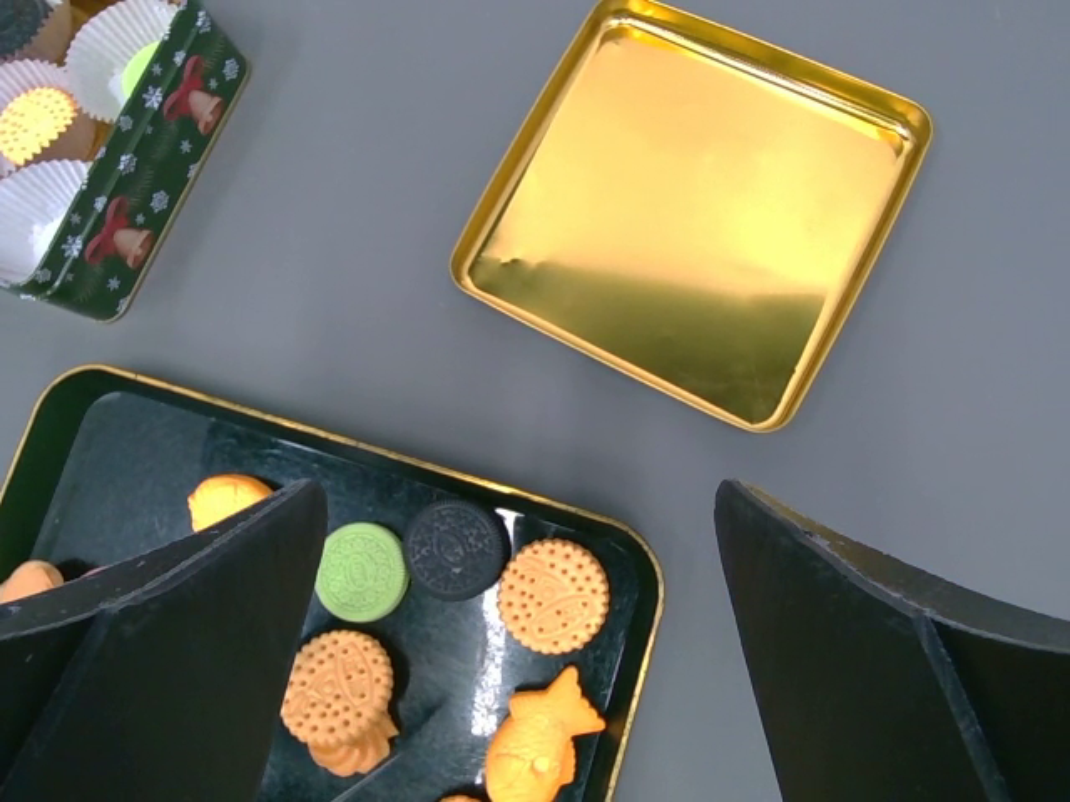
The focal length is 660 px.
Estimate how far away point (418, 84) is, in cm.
34.5
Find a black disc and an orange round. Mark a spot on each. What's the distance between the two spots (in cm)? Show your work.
Black disc: pixel (455, 543), depth ≈ 28.7 cm
Orange round: pixel (554, 593), depth ≈ 28.0 cm
Difference across the image ≈ 4.7 cm
Depth difference = 28.7 - 28.0 = 0.7 cm
Distance = √(difference across the image² + depth difference²) = √(4.7² + 0.7²) = 4.8 cm
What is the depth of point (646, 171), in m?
0.319
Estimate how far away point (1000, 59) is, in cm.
30.7
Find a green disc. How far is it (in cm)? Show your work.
Pixel: (361, 568)
Edge pixels: (352, 622), (376, 523)
Span in pixels = √((376 - 352)² + (622 - 523)²) = 102 px
Actual span ≈ 4.5 cm
Depth = focal length · actual span / span in pixels = 660 · 4.5 / 102 = 29.1 cm
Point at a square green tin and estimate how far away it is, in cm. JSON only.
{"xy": [159, 159], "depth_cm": 32.7}
